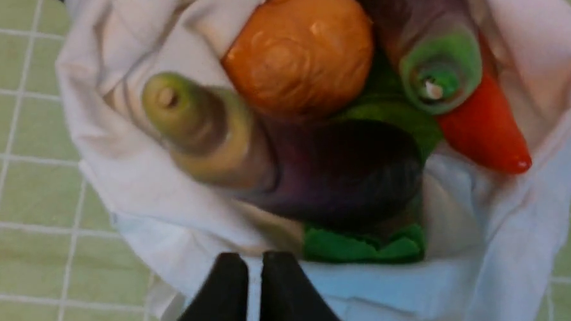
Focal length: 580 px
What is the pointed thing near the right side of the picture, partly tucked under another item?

a red pepper

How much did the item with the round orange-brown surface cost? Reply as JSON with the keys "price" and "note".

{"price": null, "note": "The photo doesn't show what it cost."}

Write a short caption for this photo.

A gripper reaches toward colorful vegetables nestled in a white cloth on a green tiled surface.

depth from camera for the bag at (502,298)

9.1 inches

